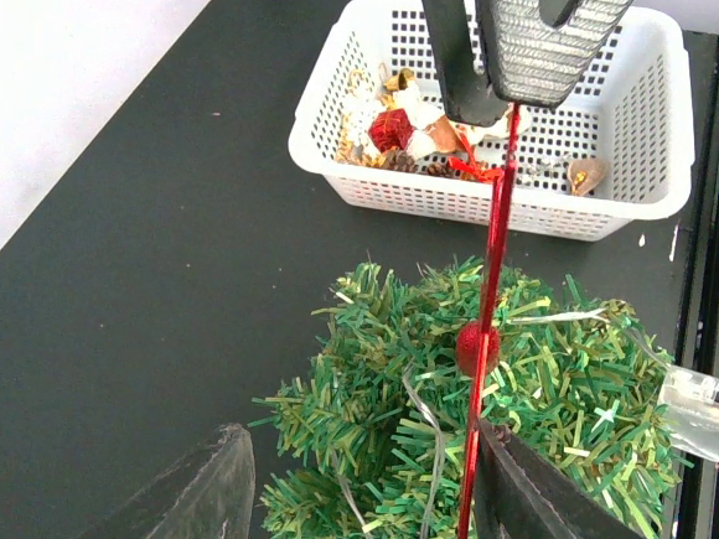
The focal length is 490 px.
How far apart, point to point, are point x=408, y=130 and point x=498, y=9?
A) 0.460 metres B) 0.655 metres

A)

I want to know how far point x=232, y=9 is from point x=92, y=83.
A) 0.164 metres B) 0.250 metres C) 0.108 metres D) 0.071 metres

B)

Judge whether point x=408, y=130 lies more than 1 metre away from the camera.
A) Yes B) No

B)

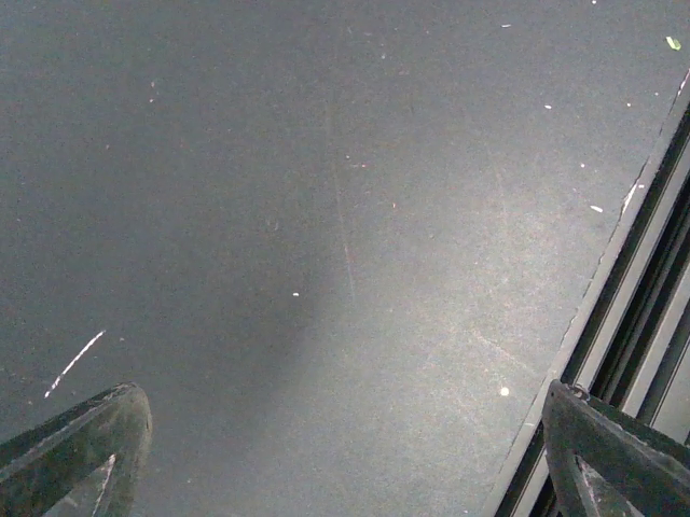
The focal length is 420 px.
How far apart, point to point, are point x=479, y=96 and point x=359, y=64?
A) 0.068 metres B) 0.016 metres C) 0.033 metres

A)

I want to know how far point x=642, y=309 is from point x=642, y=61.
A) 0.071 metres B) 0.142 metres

B)

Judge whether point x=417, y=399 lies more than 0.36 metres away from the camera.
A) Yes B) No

B)

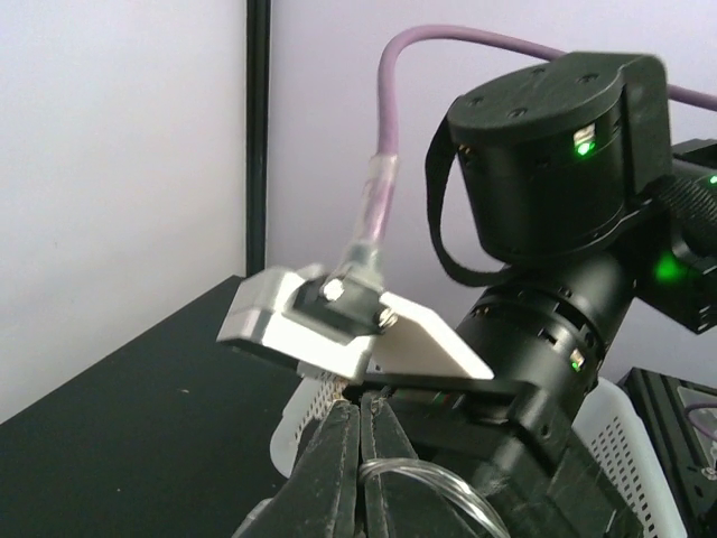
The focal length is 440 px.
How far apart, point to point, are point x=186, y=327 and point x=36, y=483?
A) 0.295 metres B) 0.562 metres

A)

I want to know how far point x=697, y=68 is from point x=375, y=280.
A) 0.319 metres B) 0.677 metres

B)

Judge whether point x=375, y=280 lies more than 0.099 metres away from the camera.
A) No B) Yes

B)

